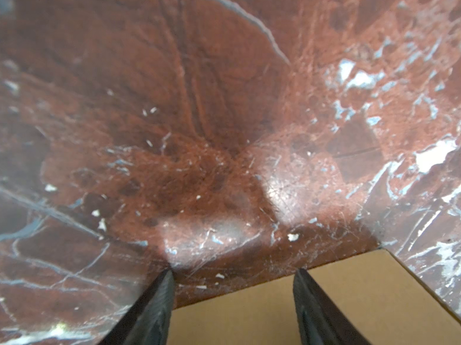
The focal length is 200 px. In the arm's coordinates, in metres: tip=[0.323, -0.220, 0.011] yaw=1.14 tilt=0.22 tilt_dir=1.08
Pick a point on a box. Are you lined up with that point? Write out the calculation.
Box: at (258, 319)
Going straight down, the gripper lands at: (227, 266)
Error right in the picture ≈ 0.012 m
Error up in the picture ≈ -0.020 m
Picture right, in the arm's axes = (cos(yaw), sin(yaw)) = (cos(1.14), sin(1.14)) = (0.418, 0.909)
Picture up, in the arm's axes = (-sin(yaw), cos(yaw)) = (-0.909, 0.418)
Move = error right · picture right + error up · picture up = 0.012 · (0.418, 0.909) + (-0.020) · (-0.909, 0.418) = (0.023, 0.003) m
New position = tip + move = (0.323, -0.220) + (0.023, 0.003) = (0.346, -0.217) m
Length of the move = √(0.023² + 0.003²) = 0.023 m
Lined up (within 0.02 m)? 0.023 ≥ 0.02, so no
